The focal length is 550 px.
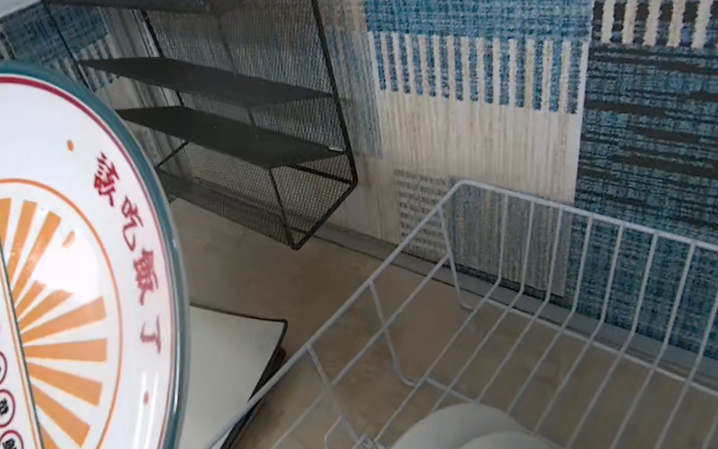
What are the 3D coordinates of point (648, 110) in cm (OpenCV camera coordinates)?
(22.4, -8.4, 47.5)

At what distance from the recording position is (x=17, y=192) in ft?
0.632

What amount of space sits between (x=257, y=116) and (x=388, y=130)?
19.3 centimetres

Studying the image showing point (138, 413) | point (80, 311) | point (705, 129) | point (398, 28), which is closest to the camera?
point (138, 413)

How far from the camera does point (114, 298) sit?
0.174m

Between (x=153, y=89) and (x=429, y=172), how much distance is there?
1.548 ft

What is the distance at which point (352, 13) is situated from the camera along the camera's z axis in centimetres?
58.6

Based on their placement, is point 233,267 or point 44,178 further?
point 233,267

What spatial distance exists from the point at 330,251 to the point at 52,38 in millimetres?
479

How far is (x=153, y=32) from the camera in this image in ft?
2.427

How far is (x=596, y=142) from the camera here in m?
0.512

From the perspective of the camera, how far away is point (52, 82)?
18.5 cm

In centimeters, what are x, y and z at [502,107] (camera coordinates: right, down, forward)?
(13.0, -10.2, 54.5)

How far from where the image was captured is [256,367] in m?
0.529

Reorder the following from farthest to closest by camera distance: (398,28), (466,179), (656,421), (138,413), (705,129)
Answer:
(466,179), (398,28), (656,421), (705,129), (138,413)

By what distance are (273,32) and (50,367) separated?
545mm

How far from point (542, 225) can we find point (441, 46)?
7.64 inches

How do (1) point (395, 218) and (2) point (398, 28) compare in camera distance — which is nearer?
(2) point (398, 28)

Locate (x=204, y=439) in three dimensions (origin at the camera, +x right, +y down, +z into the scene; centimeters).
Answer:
(-14.1, 18.1, 48.0)

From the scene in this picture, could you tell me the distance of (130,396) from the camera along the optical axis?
162 millimetres

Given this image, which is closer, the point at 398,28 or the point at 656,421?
the point at 656,421

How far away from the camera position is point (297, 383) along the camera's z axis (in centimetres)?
56.3

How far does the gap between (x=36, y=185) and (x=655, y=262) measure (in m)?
0.515
